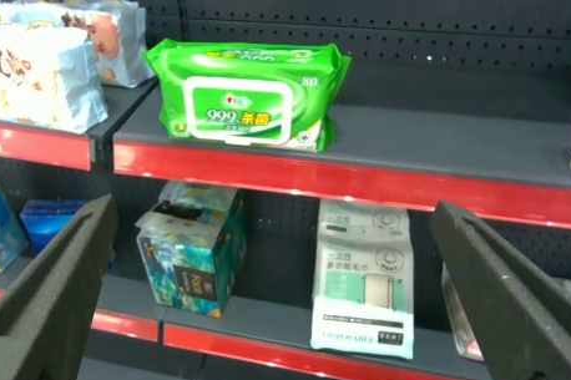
1. Measure longest side of the green wipes pack.
a) 181 millimeters
b) 365 millimeters
a
2. Width of the green wipes pack please.
a) 36 millimeters
b) 61 millimeters
c) 105 millimeters
c
3. How much distance separates the camera from the white pouch?
a) 1381 millimeters
b) 363 millimeters
c) 708 millimeters
d) 186 millimeters
c
